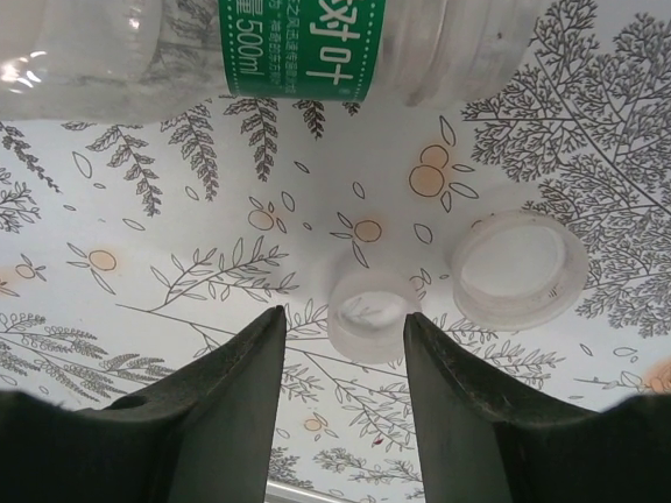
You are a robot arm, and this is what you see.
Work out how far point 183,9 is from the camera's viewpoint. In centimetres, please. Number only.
11.6

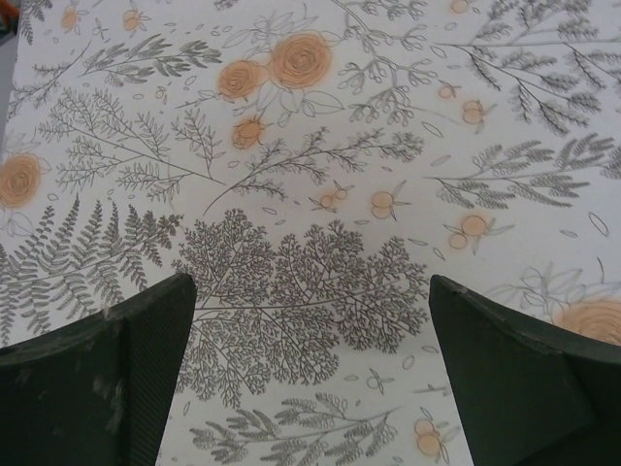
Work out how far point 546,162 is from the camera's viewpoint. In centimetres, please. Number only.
19.0

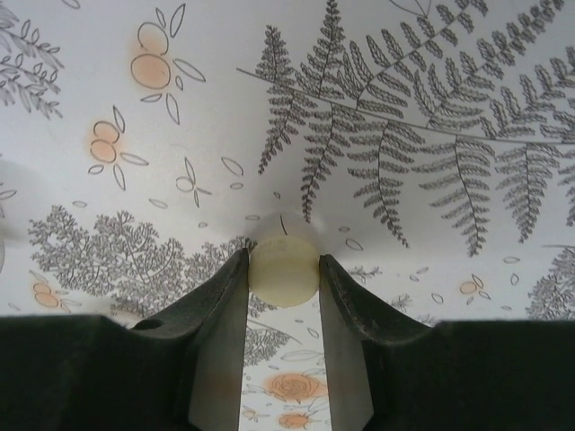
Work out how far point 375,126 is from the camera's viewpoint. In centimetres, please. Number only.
12.1

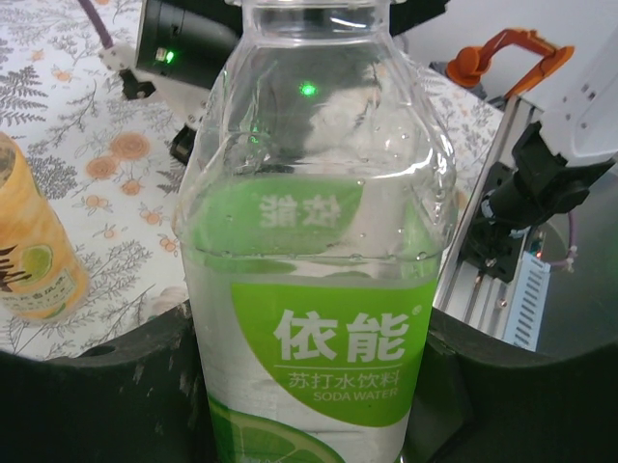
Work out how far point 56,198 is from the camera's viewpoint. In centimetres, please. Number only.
36.7

